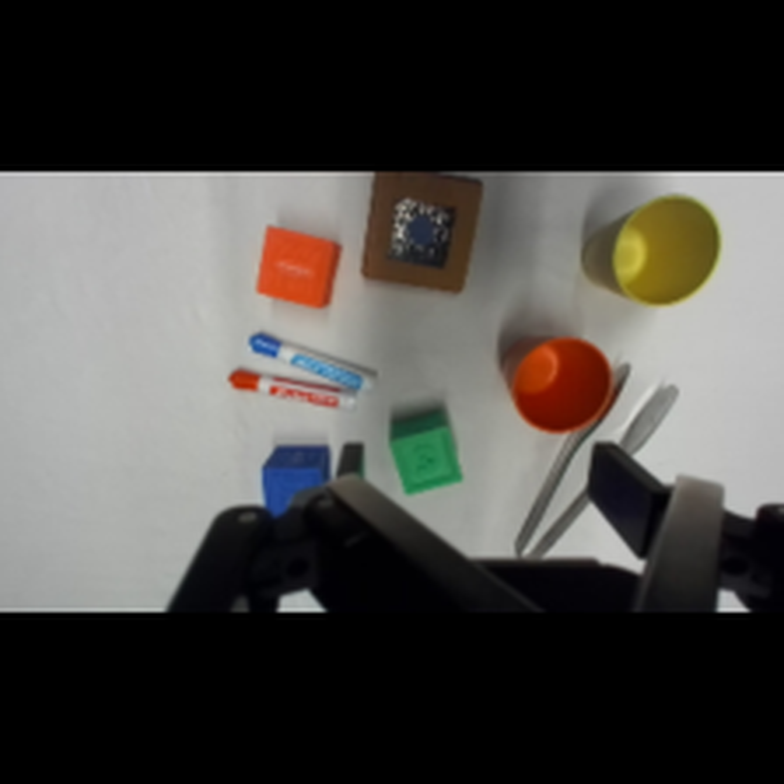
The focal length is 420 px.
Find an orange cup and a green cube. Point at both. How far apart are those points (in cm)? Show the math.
Orange cup: at (561, 383), depth ≈ 40.9 cm
Green cube: at (421, 449), depth ≈ 39.8 cm
Gap in the image plane ≈ 15.0 cm
Depth gap = 40.9 − 39.8 = 1.1 cm
Total distance = √(gap in the image plane² + depth gap²) = √(15.0² + 1.1²) = 15.0 cm
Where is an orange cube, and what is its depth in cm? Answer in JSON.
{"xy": [299, 267], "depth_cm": 35.2}
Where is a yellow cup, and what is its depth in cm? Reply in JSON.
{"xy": [656, 250], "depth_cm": 38.2}
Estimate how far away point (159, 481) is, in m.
0.457
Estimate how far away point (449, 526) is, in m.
0.470
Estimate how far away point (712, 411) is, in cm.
43.6
